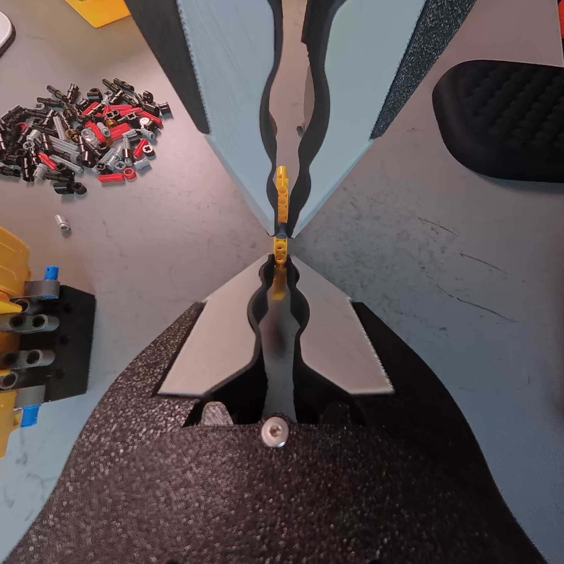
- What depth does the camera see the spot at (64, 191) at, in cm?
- 16.1 centimetres.
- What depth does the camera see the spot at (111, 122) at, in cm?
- 17.9 centimetres.
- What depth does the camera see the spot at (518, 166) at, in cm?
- 19.9 centimetres.
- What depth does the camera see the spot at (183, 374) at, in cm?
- 6.8 centimetres.
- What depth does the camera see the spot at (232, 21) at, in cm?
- 6.1 centimetres.
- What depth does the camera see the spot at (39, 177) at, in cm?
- 16.4 centimetres.
